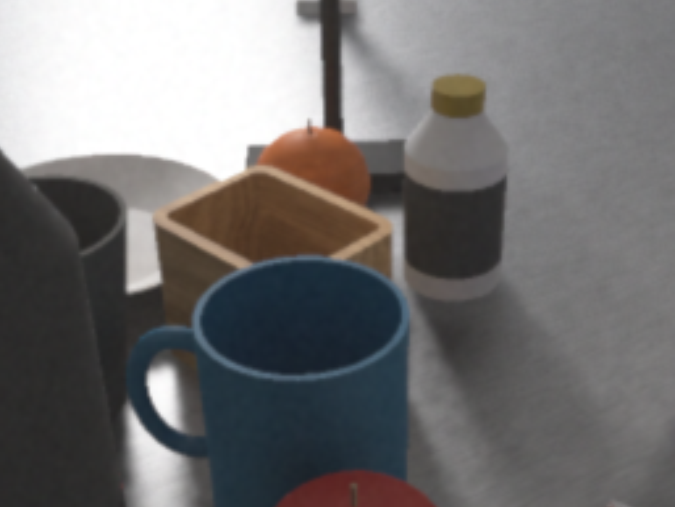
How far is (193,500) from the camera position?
533mm

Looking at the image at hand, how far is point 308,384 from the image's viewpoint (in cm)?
44.0

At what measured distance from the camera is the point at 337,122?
2.545ft

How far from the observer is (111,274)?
536mm

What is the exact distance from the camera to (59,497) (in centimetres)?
27.8
